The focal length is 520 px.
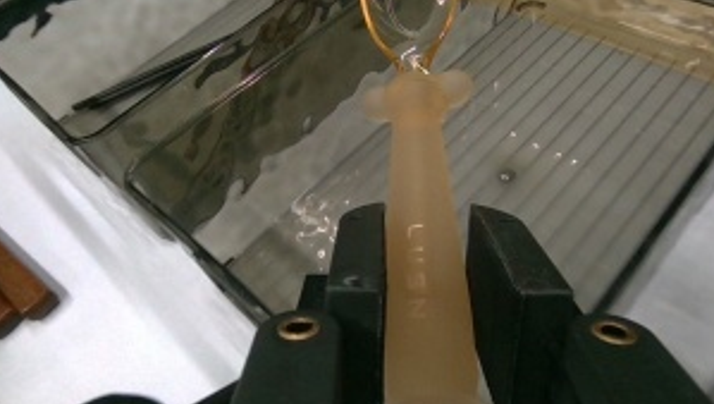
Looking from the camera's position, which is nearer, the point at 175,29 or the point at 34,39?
the point at 34,39

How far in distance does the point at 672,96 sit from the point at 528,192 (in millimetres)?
95

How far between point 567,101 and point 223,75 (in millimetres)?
173

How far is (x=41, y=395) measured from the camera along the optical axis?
22.8cm

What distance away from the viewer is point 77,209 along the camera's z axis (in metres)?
0.295

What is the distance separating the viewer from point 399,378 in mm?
79

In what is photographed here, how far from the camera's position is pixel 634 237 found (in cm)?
21.5

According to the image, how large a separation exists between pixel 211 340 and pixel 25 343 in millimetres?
95

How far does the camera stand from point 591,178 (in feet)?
0.778

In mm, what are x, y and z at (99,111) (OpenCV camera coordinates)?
(-167, -59, 343)

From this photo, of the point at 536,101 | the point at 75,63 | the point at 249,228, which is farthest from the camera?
the point at 75,63

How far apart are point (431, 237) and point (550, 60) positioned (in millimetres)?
232

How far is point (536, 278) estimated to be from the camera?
2.89 inches

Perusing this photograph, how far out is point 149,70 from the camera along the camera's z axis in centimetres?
34.8

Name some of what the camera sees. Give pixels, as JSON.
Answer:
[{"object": "translucent spoon", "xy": [419, 194]}]

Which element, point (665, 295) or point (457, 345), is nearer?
point (457, 345)

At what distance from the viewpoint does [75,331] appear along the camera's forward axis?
0.804 ft

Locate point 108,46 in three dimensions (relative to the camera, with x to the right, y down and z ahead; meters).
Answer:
(-0.162, -0.101, 0.344)
